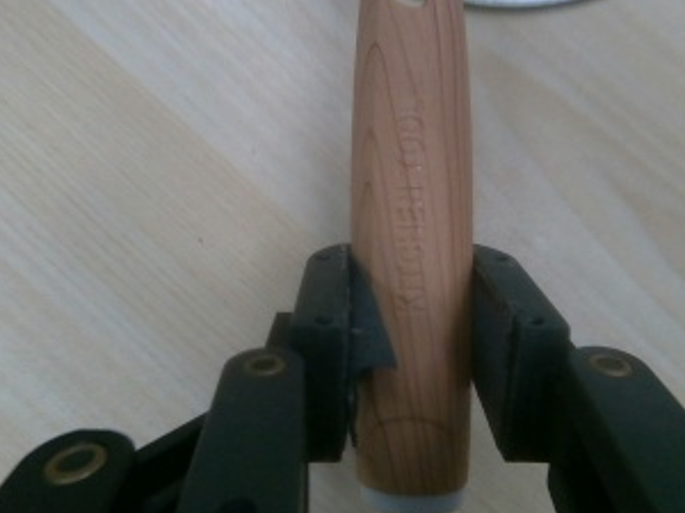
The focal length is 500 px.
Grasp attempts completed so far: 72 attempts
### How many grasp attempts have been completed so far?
72 attempts

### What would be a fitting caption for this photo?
A dark two-fingered gripper holds a wooden kitchen tool handle above a pale wood-grain surface.

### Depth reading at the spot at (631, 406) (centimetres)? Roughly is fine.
6 cm

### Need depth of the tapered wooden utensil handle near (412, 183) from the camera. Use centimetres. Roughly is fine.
9 cm

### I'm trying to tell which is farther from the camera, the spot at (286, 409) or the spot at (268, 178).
the spot at (268, 178)

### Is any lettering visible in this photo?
Yes, there is.

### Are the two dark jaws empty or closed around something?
The jaws are closed around an object.

